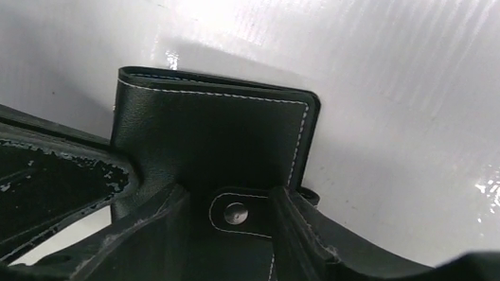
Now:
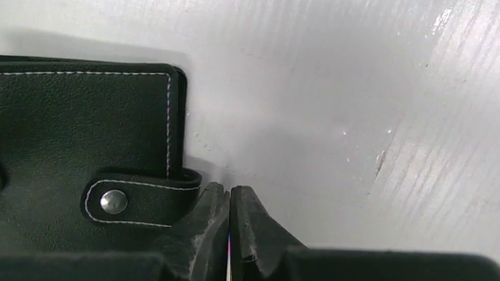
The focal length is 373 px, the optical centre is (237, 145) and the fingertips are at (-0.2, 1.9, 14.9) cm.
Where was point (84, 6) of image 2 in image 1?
[236, 38]
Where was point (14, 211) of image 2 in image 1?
[145, 210]
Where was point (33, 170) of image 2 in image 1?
[166, 176]
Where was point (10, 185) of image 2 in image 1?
[145, 187]
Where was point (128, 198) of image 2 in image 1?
[249, 211]
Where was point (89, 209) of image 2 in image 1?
[212, 218]
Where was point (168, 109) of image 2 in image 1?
[299, 135]
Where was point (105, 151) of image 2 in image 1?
[234, 166]
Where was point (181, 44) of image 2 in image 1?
[321, 81]
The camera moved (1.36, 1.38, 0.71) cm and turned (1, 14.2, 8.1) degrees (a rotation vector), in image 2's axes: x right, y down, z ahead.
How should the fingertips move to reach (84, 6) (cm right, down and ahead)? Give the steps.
Match in image 1: (236, 38)
Lens distortion: small
Corrected for the turn = (236, 38) rotated by (-1, -14.2, -8.1) degrees = (127, 49)
Shift in x = 127 − 84 = 43 px
Pixels from centre = 127 − 237 = -110 px
Depth = (focal length × move right − pixels from centre × move ahead) / shift = (373 × 1.36 − (-110) × 0.71) / 43 = (507.28 − (-78.1)) / 43 = 585.38 / 43 = 13.6 cm
Right of the camera ≈ -5.7 cm
Down from the camera ≈ -5.2 cm
Offset = (right, down, depth) − fingertips = (-5.7, -5.2, 13.6) − (-0.2, 1.9, 14.9) = (-5.5, -7.1, -1.3) cm
Between the fingers? no
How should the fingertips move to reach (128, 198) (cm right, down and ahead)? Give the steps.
Match in image 1: (249, 211)
Lens distortion: small
Corrected for the turn = (249, 211) rotated by (-1, -14.2, -8.1) degrees = (166, 223)
Shift in x = 166 − 128 = 38 px
Pixels from centre = 166 − 237 = -71 px
Depth = (focal length × move right − pixels from centre × move ahead) / shift = (373 × 1.36 − (-71) × 0.71) / 38 = (507.28 − (-50.41)) / 38 = 557.69 / 38 = 14.7 cm
Right of the camera = (x − centre x) × depth / focal length = (128 − 237) × 14.7 / 373 = -4.3 cm
Down from the camera = (y − centre y) × depth / focal length = (198 − 145) × 14.7 / 373 = 2.1 cm
Offset = (right, down, depth) − fingertips = (-4.3, 2.1, 14.7) − (-0.2, 1.9, 14.9) = (-4.1, 0.2, -0.2) cm
Between the fingers? maybe
